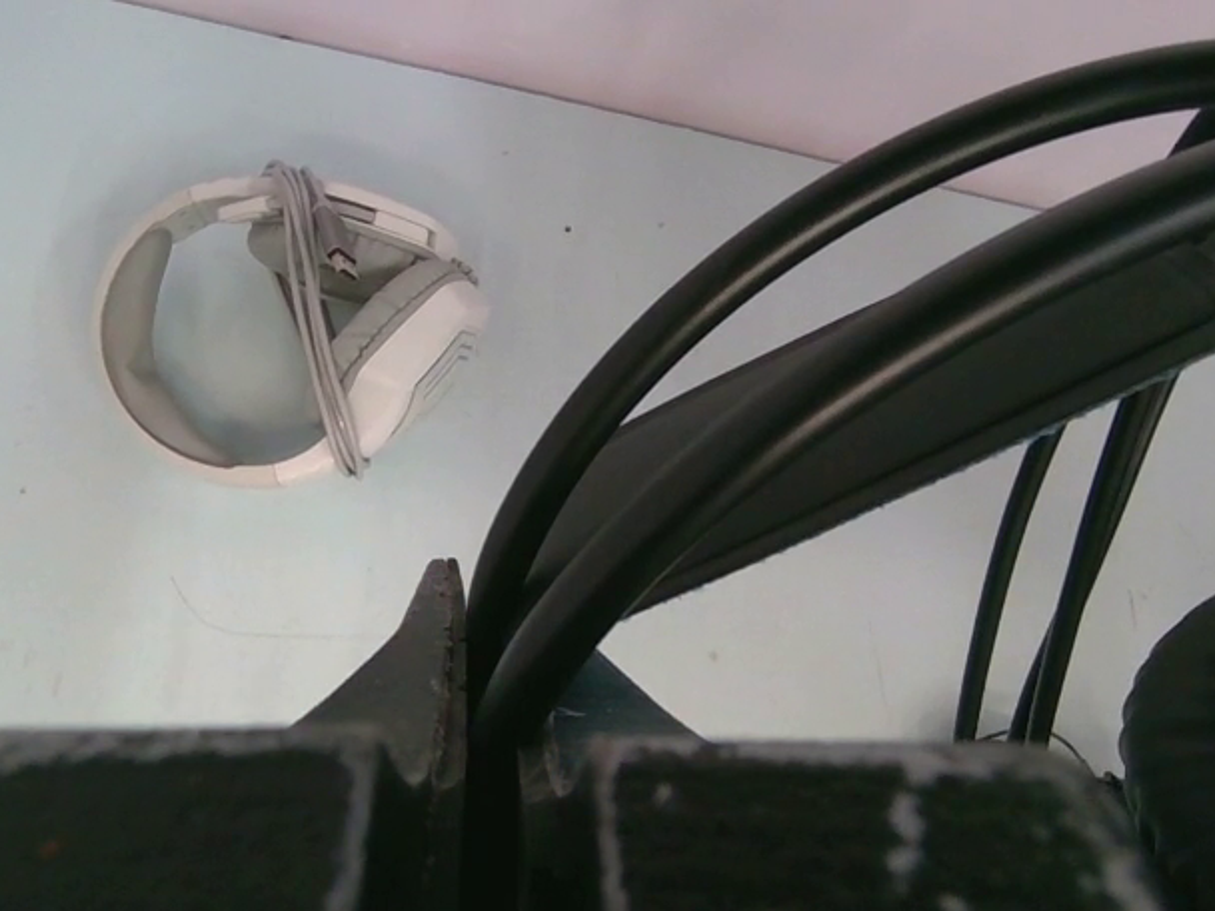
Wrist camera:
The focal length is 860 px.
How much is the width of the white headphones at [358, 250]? Roughly 0.179 metres.
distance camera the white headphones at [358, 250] Approximately 0.447 metres.
